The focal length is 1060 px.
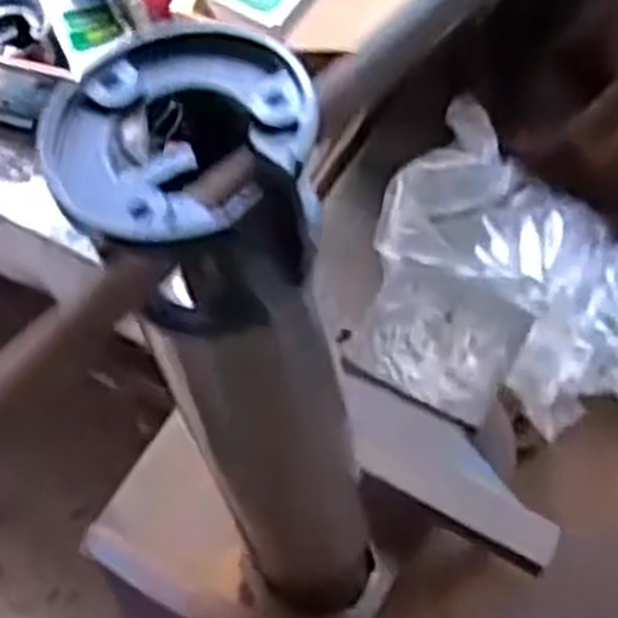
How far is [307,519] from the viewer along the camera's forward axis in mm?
478

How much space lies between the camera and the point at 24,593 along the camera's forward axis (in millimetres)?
1441

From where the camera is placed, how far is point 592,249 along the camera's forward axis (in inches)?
29.83

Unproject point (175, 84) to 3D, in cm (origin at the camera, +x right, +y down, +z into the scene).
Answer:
(-3.8, -6.4, 29.6)

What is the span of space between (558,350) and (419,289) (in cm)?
12.8

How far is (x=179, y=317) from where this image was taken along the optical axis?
0.306 m

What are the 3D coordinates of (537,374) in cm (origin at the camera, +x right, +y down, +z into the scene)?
(14.7, 4.2, 70.9)

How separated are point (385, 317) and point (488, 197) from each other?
192 millimetres

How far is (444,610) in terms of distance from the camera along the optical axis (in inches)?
28.22

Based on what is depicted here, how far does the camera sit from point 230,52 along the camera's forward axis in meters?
0.298

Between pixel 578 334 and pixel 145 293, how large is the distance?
478 mm

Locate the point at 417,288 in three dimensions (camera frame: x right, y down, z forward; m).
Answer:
(0.065, -0.013, 0.654)

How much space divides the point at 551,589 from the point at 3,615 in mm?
940

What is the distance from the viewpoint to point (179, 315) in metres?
0.306

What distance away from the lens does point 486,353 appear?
0.638 m

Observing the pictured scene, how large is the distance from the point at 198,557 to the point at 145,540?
39 mm

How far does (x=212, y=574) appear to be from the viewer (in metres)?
0.731
